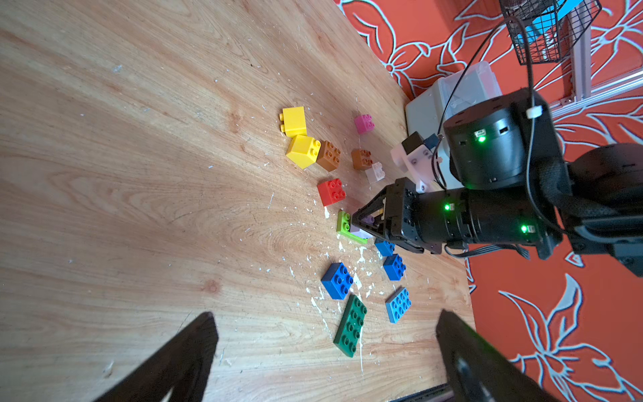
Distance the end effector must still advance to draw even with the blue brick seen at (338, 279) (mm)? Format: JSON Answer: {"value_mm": 159}
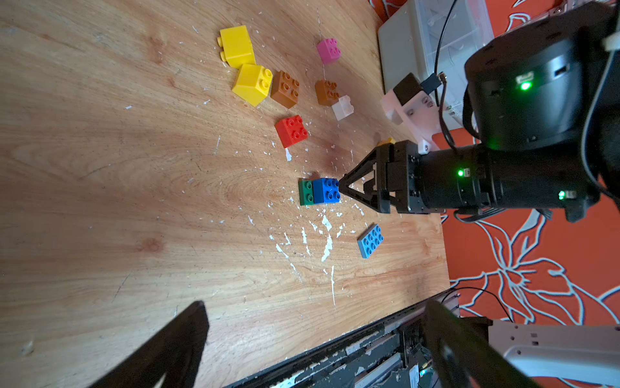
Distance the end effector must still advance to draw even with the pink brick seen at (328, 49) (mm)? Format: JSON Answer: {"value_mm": 370}
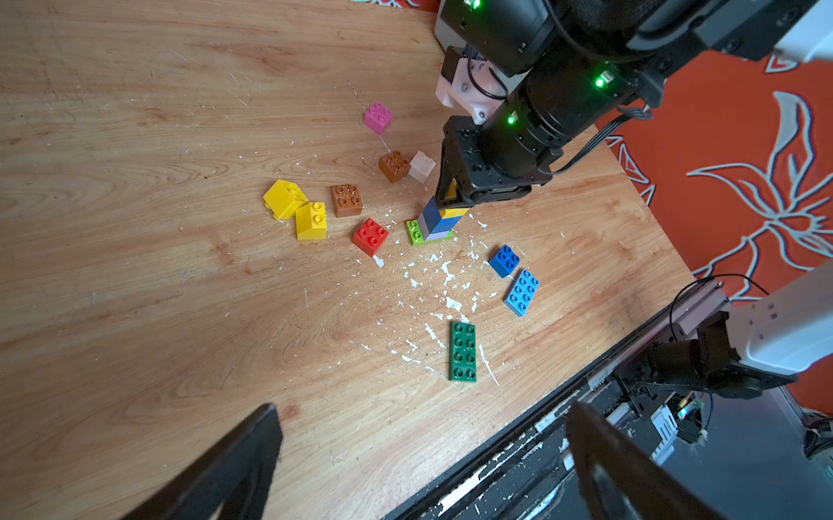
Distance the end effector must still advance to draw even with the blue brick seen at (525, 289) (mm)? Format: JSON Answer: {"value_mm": 288}
